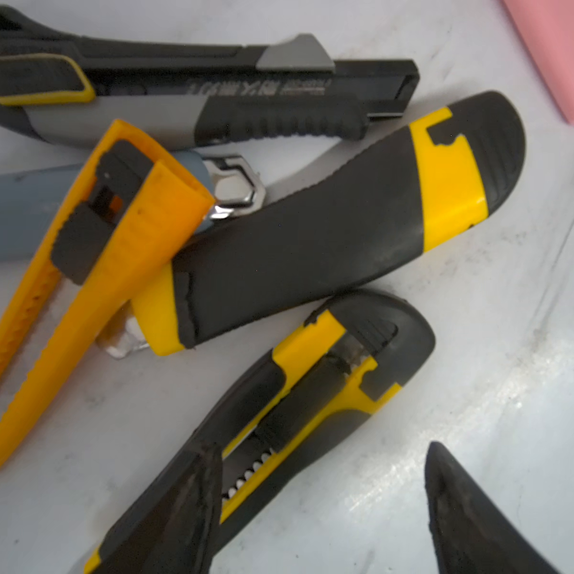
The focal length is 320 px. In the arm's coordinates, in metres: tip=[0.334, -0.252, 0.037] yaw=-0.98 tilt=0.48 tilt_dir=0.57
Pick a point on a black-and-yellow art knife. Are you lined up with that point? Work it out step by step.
Black-and-yellow art knife: pixel (318, 392)
Spot straight below the gripper: (325, 440)
Error right in the image: about -0.002 m
Error up in the image: about 0.016 m
Image right, in the arm's axes = (cos(yaw), sin(yaw)) = (cos(-0.98), sin(-0.98)) = (0.557, -0.830)
Image up, in the arm's axes = (-sin(yaw), cos(yaw)) = (0.830, 0.557)
Move = error right * image right + error up * image up = -0.002 * (0.557, -0.830) + 0.016 * (0.830, 0.557) = (0.012, 0.011) m
Target = tip + move = (0.334, -0.252) + (0.012, 0.011) = (0.346, -0.241) m
Length of the move = sqrt(0.012^2 + 0.011^2) = 0.016 m
Lined up (within 0.02 m)? 0.016 < 0.02, so yes
